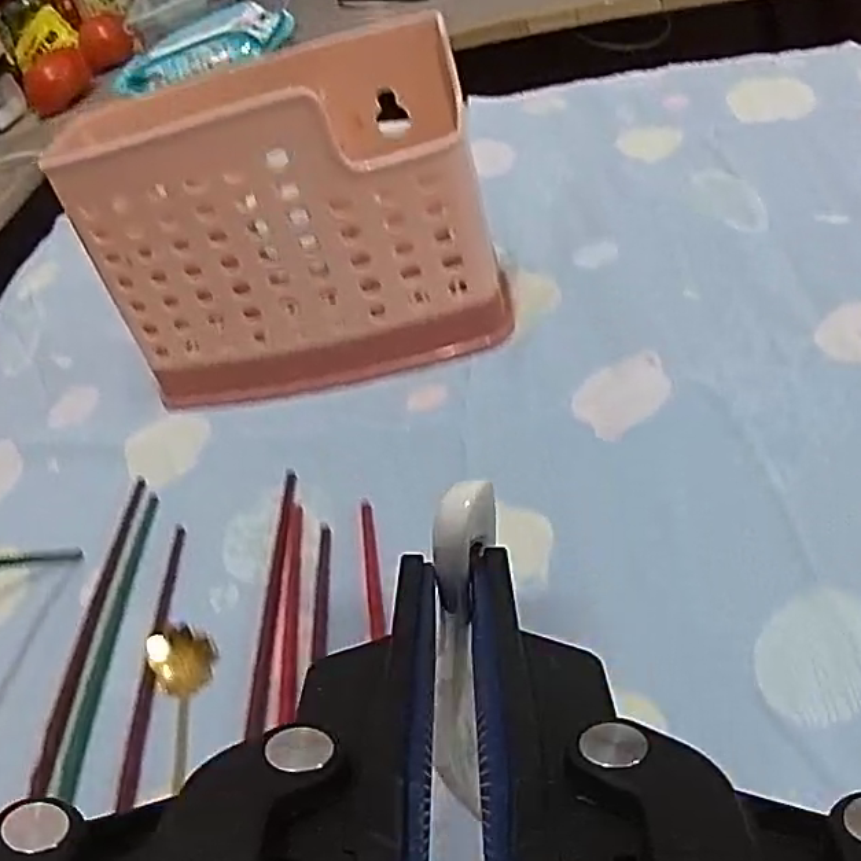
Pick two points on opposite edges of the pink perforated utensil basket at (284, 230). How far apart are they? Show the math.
True size: about 16.2 cm
Opposite edges: (235, 66), (322, 389)
Apparent size = sqrt((322 - 235)^2 + (389 - 66)^2) = 335 px
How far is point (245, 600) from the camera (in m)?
0.322
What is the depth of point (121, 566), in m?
0.353
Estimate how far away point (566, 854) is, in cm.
6.1
